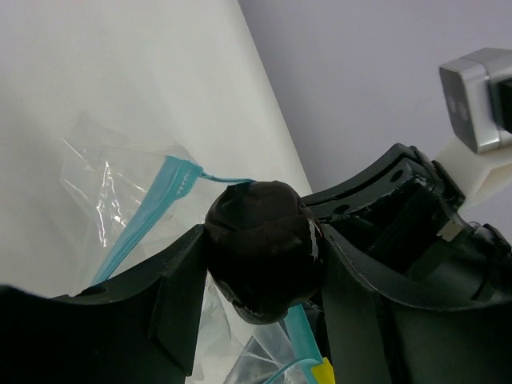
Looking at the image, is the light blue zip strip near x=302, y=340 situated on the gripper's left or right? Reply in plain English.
Right, I think.

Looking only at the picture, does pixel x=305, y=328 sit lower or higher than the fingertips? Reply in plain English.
In the picture, pixel x=305, y=328 appears lower than the fingertips.

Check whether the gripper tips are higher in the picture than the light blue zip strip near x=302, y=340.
Yes.

